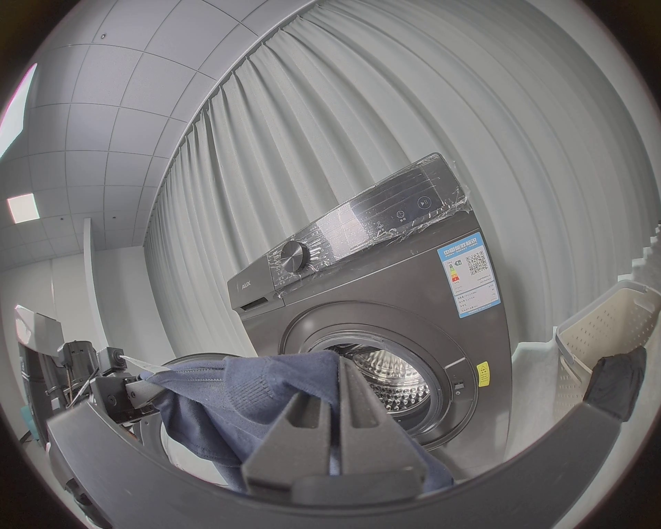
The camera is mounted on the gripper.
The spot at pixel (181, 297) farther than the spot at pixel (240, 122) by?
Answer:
roughly 0.7 m
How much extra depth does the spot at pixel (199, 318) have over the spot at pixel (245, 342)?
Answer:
roughly 0.4 m
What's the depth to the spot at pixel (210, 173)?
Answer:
roughly 1.2 m
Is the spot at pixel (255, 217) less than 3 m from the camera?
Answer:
yes
